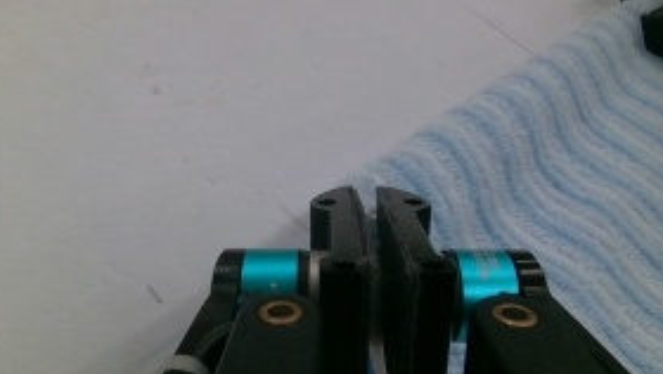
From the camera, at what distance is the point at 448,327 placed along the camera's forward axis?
0.078 m

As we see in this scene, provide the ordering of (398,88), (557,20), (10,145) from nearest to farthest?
(10,145), (398,88), (557,20)

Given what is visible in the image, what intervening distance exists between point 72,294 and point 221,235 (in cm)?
3.8

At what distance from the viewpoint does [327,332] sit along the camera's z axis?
0.257 ft

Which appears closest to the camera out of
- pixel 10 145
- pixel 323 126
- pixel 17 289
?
pixel 17 289

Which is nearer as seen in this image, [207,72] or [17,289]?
[17,289]

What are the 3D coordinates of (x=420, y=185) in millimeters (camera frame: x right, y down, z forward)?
(24, 0, 143)

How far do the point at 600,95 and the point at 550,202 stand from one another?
0.229 ft

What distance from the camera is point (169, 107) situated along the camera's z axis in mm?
157

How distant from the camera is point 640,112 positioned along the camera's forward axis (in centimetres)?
20.7

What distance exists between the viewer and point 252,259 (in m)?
0.083

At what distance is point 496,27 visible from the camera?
0.797 feet

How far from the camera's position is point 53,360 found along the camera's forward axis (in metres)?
0.104

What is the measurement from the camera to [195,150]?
0.491 feet

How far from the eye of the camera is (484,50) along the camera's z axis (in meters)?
0.226

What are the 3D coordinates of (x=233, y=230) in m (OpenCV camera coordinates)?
(-0.026, 0.012, 0.135)

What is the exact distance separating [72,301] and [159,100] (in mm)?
70

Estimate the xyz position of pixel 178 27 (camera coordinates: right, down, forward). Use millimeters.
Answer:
(-55, -57, 184)

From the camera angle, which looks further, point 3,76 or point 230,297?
point 3,76

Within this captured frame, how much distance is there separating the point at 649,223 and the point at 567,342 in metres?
0.122

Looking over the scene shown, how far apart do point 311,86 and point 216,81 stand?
3.3cm

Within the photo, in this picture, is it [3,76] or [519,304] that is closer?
[519,304]
